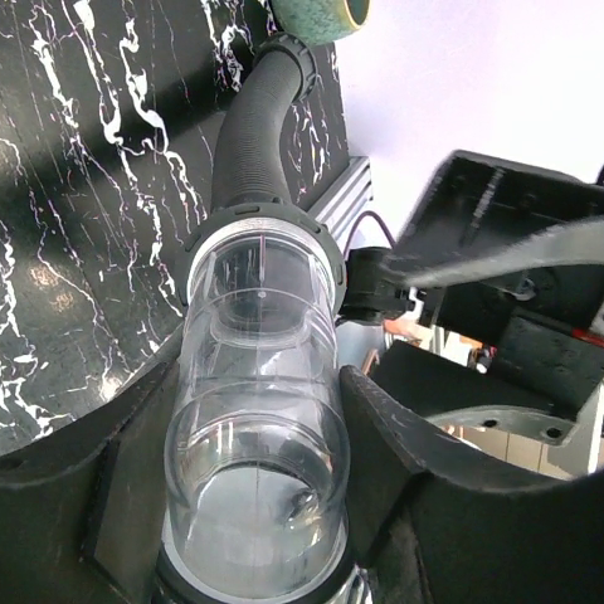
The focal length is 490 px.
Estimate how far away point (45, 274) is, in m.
0.330
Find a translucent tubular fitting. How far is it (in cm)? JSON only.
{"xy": [256, 443], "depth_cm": 10.6}
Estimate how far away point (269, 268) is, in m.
0.157
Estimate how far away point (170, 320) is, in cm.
44.6
